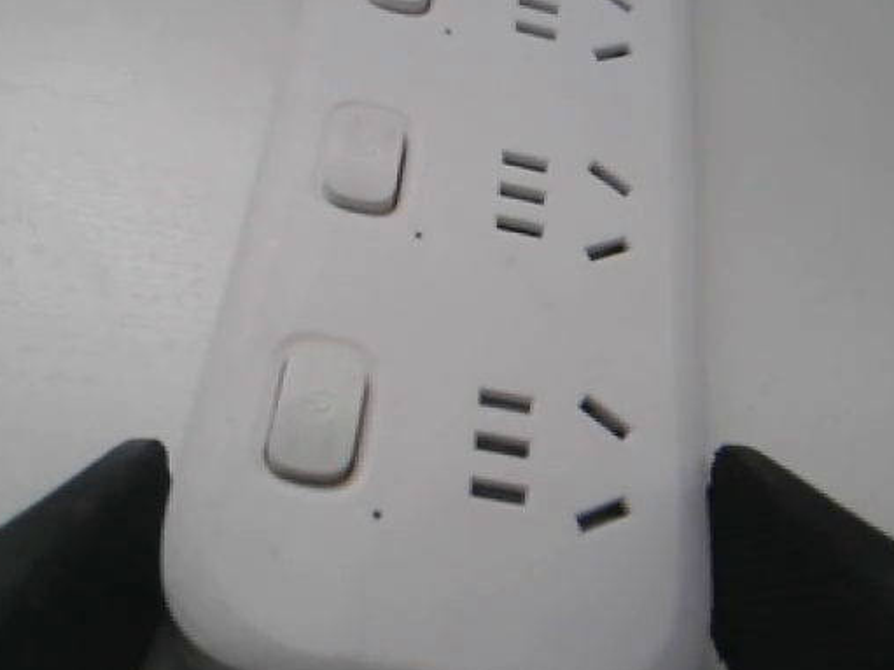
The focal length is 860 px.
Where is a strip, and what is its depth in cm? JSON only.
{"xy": [452, 604], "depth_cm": 9.3}
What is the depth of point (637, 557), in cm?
10.0
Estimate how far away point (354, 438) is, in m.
0.10
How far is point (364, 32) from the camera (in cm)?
12.6
